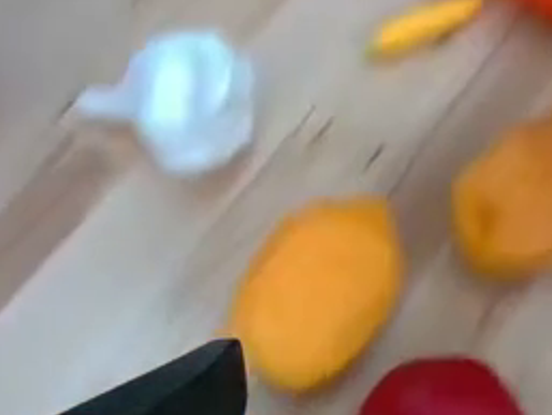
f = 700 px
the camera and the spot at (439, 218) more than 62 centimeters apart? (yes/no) No.
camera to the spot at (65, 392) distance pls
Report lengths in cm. 29.3 centimeters.
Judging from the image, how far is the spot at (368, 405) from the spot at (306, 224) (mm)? 71 millimeters.
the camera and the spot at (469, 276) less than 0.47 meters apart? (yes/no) Yes.
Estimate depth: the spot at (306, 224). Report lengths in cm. 26.7 centimeters.
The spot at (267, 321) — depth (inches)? 10.0 inches.
